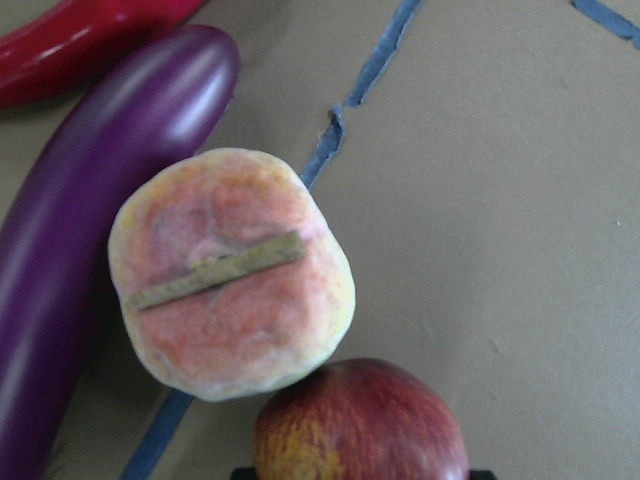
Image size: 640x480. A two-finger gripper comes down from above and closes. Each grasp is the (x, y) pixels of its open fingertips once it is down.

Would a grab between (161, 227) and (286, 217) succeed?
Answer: No

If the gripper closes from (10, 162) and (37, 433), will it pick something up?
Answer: No

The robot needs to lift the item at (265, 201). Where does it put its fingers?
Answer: [[217, 413], [252, 140]]

